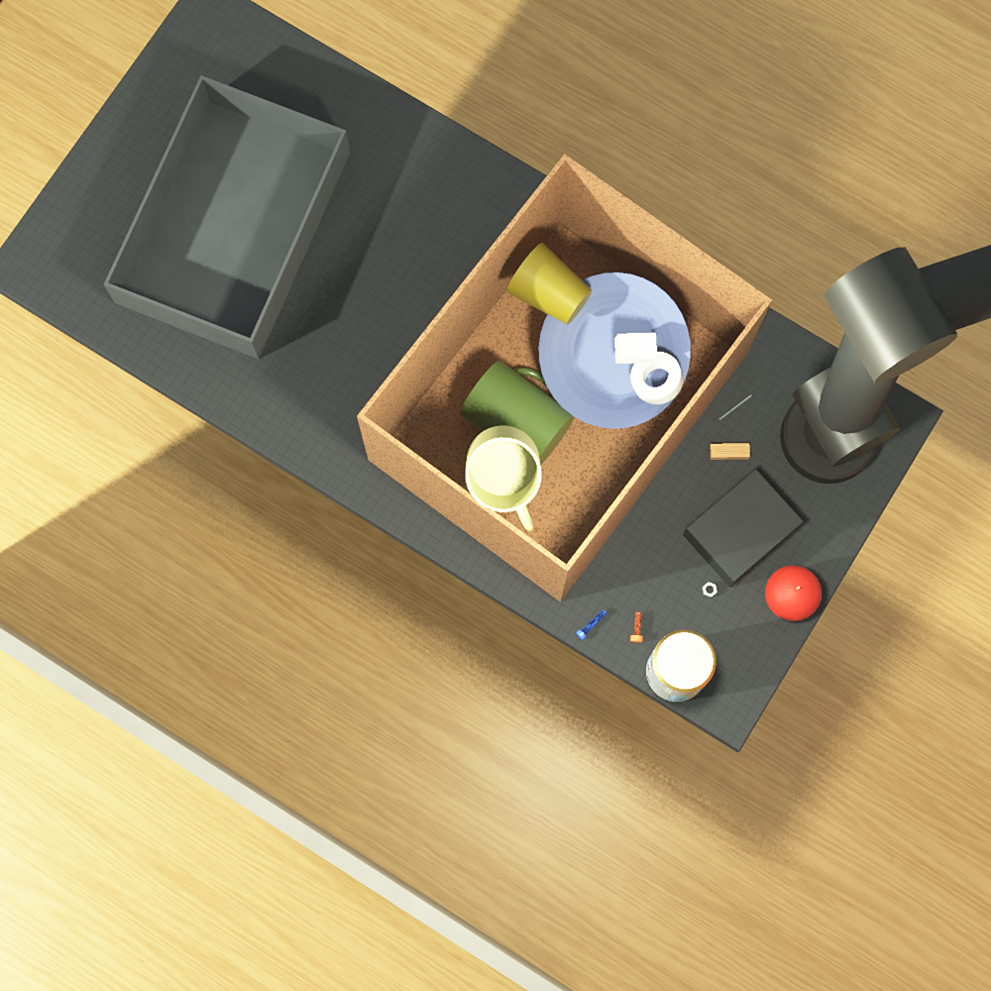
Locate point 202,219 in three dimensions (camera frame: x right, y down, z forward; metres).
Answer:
(-0.377, -0.356, 2.501)

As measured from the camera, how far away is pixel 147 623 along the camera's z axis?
3.037 meters

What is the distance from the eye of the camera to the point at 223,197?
2507 mm

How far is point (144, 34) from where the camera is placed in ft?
10.652

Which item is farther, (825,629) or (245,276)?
(825,629)

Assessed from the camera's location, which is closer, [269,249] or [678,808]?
[269,249]

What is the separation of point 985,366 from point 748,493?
911 mm

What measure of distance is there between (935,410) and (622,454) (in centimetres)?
40.0

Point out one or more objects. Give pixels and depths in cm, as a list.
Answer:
- plate (592, 351): 238.3 cm
- block (635, 348): 230.1 cm

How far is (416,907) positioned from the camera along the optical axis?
2.165 metres

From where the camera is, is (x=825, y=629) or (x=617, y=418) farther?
(x=825, y=629)

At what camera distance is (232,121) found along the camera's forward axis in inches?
99.58

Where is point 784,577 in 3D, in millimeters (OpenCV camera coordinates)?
(350, 99, 2350)

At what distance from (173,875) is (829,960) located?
1.003 m

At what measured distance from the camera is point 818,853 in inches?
116.81

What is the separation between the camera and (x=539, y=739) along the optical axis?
118.18 inches

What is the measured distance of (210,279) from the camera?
2.484m

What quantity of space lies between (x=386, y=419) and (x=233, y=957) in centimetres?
101.5
